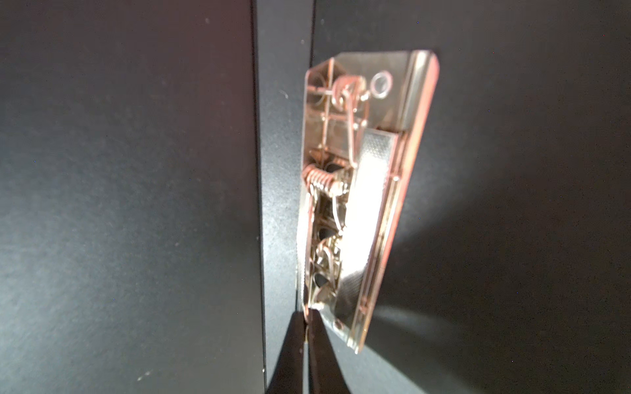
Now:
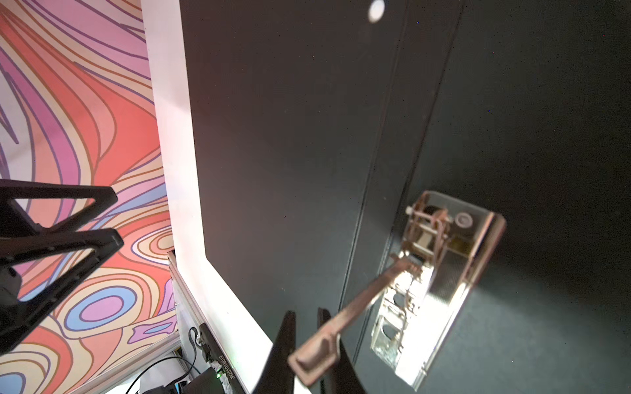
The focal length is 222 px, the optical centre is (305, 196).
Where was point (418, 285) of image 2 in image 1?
moved
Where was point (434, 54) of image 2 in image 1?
out of view
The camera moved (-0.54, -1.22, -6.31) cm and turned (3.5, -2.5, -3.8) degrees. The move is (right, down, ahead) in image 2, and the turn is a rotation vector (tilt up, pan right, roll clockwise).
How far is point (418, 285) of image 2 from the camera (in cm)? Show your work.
Same point in image 1: it moved, so can't triangulate
Depth ≈ 10.7 cm
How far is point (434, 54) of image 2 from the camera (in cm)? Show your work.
Same point in image 1: out of view, so can't triangulate
Depth ≈ 8.7 cm
